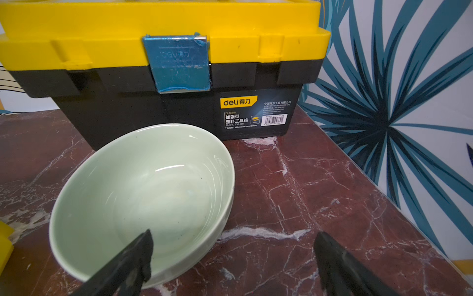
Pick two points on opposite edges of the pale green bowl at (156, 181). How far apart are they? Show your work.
Physical span ≈ 14.7 cm
Edges: (59, 194), (229, 213)
Span in pixels = √((229 − 59)² + (213 − 194)²) = 171 px
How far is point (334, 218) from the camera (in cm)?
20.4
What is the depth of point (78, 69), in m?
0.17
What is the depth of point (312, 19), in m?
0.19
